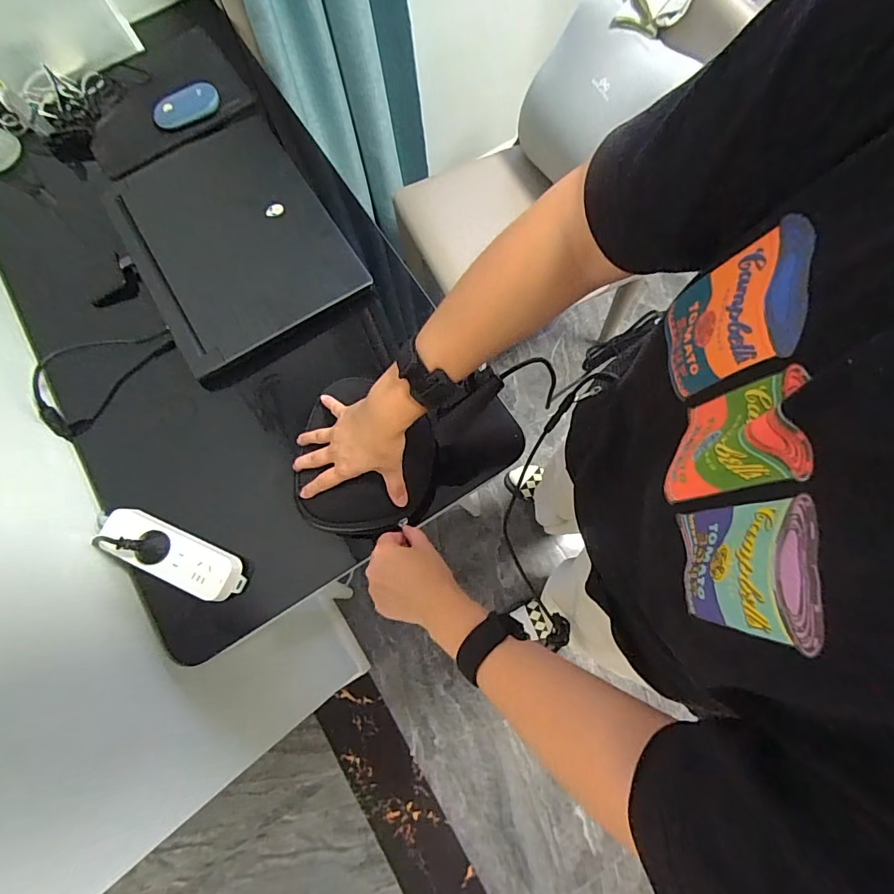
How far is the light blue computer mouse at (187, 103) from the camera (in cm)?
71.9
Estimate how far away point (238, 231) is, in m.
0.638
